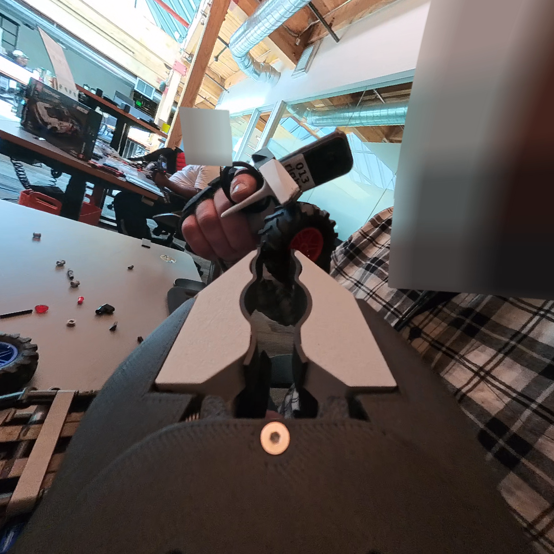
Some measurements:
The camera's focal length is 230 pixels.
distance from camera to the table at pixel (99, 239) = 468 millimetres
the blue-hubbed wheel at pixel (13, 356) range from camera = 182 millimetres
distance from camera to point (67, 375) = 212 millimetres
nearer the camera, point (518, 343) or point (164, 403) = point (164, 403)
estimated depth of point (274, 57) = 4280 millimetres
lens-to-point (26, 351) distance = 190 millimetres
depth order point (293, 354) vs point (320, 144) - farther = point (320, 144)
